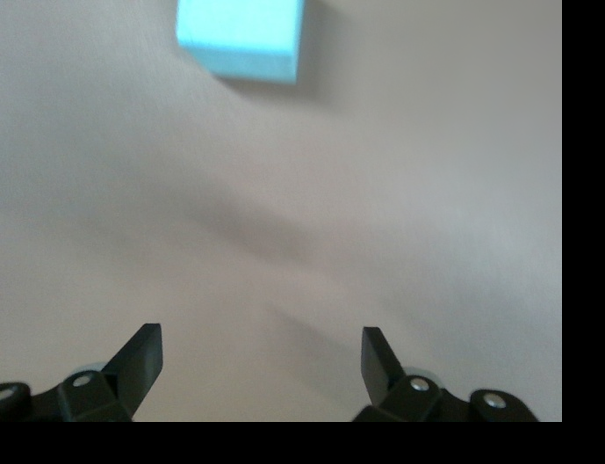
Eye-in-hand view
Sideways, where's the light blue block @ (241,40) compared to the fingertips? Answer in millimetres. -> 10 to the left
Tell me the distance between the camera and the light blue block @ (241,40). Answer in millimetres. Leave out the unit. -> 166
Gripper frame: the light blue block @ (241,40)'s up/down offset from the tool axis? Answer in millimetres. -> 147 up
